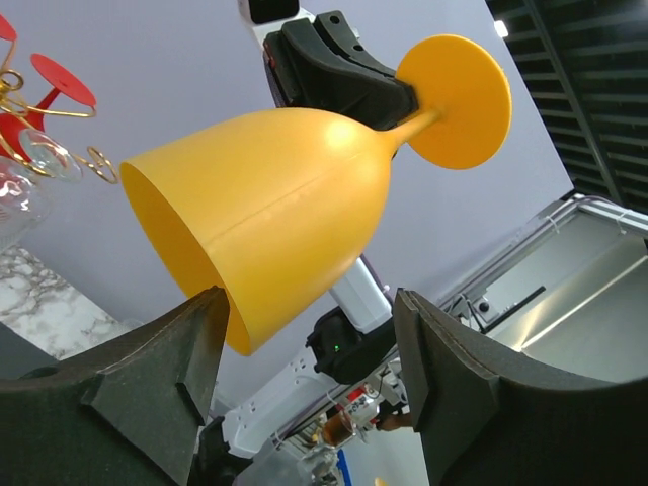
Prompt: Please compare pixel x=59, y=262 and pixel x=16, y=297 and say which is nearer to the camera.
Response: Pixel x=16, y=297

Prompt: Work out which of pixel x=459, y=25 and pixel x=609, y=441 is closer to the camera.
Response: Pixel x=609, y=441

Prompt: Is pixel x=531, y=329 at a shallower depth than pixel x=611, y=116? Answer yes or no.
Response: No

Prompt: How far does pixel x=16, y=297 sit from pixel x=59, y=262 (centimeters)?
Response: About 14.9 centimeters

